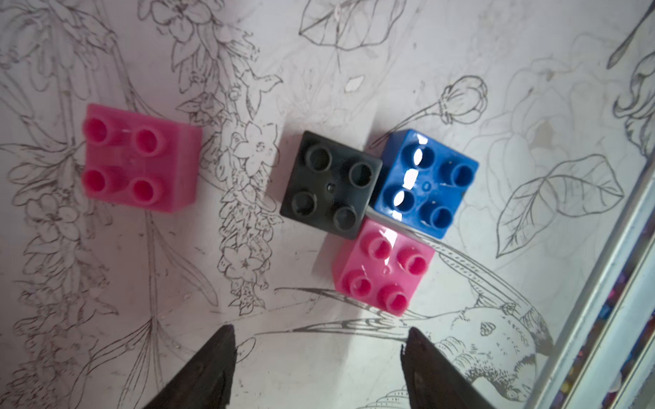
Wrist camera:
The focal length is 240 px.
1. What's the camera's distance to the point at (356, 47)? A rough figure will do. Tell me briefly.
0.10 m from the camera.
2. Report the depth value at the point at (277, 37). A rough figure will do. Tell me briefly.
About 0.10 m.
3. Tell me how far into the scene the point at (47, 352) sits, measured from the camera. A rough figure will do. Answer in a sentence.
The point at (47, 352) sits about 0.12 m away.
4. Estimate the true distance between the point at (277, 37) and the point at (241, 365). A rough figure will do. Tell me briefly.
Best guess: 0.15 m.
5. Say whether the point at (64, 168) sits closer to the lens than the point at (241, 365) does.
yes
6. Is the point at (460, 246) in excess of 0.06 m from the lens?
yes
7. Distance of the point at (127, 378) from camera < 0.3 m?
yes
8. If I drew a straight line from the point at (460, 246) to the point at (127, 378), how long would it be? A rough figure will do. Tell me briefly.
About 0.18 m apart.
